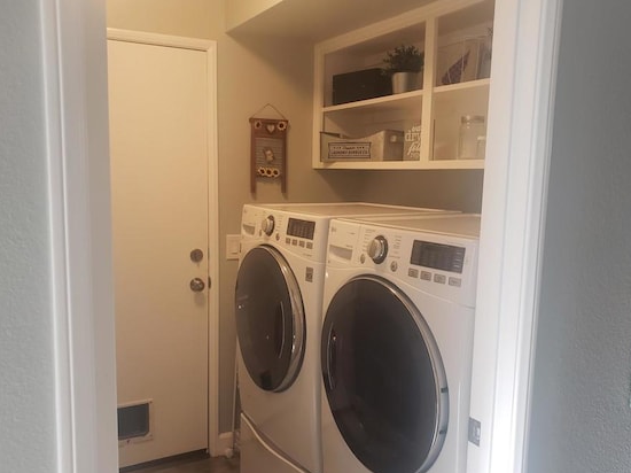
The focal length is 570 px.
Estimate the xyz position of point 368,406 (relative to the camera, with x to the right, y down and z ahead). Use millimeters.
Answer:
(155, 495, 1648)

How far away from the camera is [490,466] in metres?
1.20

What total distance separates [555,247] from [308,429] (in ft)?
3.82

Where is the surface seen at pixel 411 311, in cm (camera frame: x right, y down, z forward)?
(24, 19, 145)

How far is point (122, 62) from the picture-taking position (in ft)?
8.00

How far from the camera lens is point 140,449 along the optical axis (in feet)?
8.81

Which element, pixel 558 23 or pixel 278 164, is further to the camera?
pixel 278 164

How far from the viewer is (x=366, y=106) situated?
8.49ft

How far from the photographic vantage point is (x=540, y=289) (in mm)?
1103

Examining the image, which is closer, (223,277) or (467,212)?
(467,212)

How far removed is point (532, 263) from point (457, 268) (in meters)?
0.26

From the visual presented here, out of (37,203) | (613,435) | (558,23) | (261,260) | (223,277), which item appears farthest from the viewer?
(223,277)

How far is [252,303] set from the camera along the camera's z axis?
227cm

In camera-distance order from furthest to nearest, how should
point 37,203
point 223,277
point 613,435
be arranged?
point 223,277
point 613,435
point 37,203

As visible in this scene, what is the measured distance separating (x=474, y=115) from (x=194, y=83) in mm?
1274

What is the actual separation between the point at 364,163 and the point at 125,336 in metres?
1.34

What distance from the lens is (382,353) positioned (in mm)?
1574

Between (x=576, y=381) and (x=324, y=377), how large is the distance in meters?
0.84

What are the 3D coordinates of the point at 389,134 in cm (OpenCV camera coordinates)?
(32, -44, 250)

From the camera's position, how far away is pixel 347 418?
1749 millimetres

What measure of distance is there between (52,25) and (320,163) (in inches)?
85.3

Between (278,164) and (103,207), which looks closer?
(103,207)

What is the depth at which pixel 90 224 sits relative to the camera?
2.59ft
